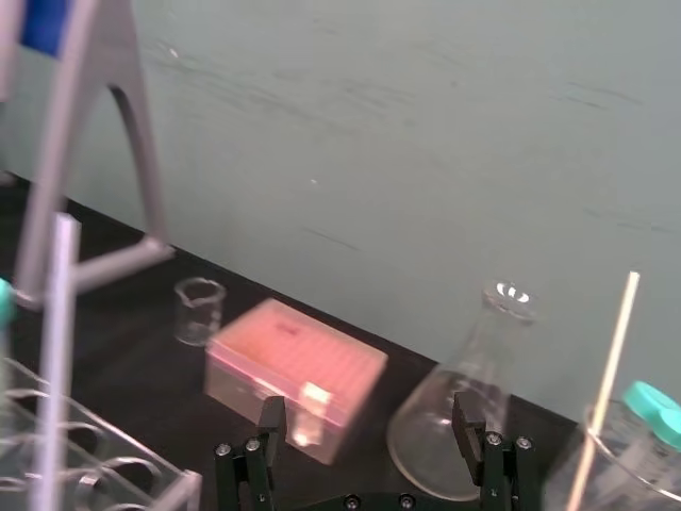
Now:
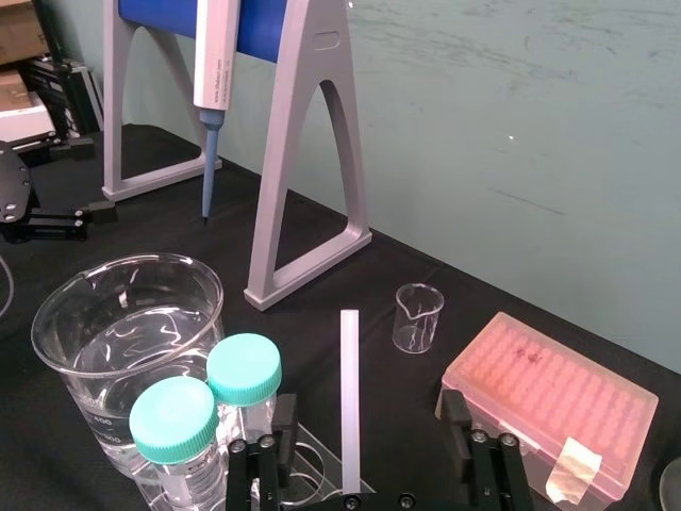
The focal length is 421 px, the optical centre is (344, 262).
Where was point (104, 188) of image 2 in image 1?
out of view
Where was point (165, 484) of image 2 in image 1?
out of view
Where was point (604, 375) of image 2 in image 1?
[351, 344]
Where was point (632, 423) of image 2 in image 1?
[364, 373]
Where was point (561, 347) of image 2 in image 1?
[320, 324]
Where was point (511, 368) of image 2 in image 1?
[272, 339]
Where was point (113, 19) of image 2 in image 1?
out of view
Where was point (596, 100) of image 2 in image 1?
[374, 154]
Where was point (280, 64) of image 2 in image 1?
[63, 61]
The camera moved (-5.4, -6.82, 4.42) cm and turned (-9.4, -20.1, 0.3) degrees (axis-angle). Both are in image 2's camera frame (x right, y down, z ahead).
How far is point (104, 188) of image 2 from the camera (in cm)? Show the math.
In image 1: out of view, so can't triangulate
Estimated depth ≈ 52.3 cm
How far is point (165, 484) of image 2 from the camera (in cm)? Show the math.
In image 1: out of view, so can't triangulate
Estimated depth ≈ 18.3 cm
